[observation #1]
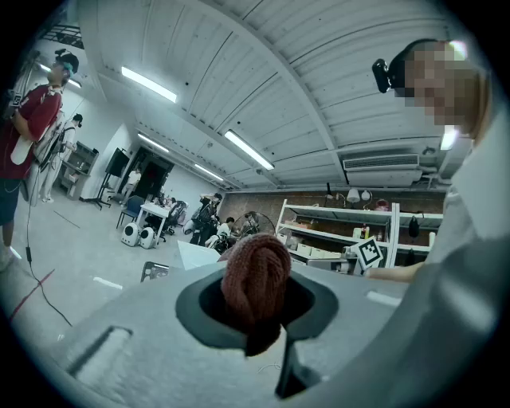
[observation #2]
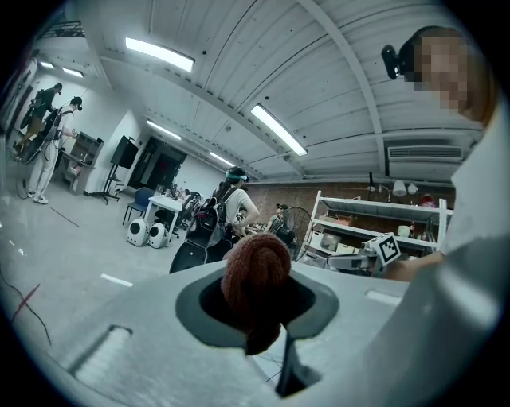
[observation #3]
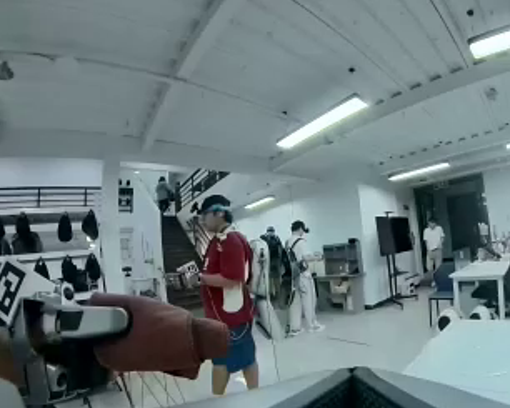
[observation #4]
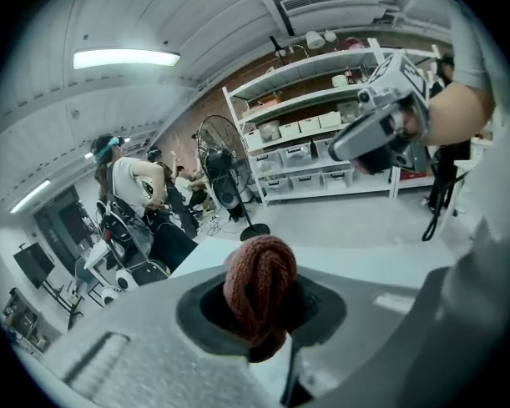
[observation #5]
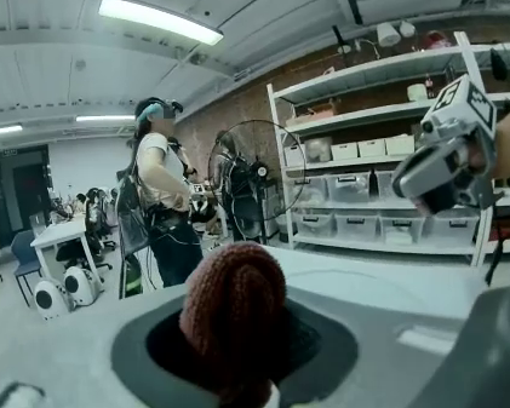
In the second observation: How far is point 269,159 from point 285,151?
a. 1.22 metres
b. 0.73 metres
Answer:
b. 0.73 metres
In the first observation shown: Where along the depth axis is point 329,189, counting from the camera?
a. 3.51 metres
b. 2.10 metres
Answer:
b. 2.10 metres
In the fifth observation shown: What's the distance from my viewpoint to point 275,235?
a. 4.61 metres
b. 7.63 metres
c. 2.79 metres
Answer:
c. 2.79 metres
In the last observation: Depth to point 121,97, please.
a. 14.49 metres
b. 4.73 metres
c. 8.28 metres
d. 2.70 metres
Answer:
d. 2.70 metres
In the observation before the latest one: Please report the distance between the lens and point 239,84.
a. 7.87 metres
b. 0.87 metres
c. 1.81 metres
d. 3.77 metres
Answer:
c. 1.81 metres
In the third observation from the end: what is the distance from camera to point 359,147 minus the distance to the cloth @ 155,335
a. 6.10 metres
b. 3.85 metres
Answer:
b. 3.85 metres
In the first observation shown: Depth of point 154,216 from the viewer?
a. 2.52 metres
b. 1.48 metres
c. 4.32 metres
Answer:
a. 2.52 metres
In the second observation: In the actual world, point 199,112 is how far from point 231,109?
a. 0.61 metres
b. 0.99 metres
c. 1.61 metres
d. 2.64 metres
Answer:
b. 0.99 metres
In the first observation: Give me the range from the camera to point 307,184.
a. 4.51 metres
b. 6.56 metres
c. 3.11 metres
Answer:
c. 3.11 metres
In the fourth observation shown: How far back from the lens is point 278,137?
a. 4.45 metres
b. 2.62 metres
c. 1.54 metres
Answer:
c. 1.54 metres
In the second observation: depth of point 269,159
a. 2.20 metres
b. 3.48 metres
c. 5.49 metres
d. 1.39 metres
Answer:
b. 3.48 metres
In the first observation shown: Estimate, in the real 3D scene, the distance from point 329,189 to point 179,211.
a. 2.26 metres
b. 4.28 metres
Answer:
b. 4.28 metres
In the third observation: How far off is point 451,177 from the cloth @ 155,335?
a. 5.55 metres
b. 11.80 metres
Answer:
a. 5.55 metres
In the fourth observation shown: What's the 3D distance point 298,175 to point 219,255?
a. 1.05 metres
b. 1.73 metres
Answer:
b. 1.73 metres
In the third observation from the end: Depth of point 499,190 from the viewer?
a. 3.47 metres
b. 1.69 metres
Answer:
a. 3.47 metres
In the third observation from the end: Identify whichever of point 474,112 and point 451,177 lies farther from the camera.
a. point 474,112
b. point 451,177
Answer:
b. point 451,177
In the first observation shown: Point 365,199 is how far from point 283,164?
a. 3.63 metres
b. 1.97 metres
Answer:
b. 1.97 metres
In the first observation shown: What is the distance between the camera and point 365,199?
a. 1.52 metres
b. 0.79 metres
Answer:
a. 1.52 metres
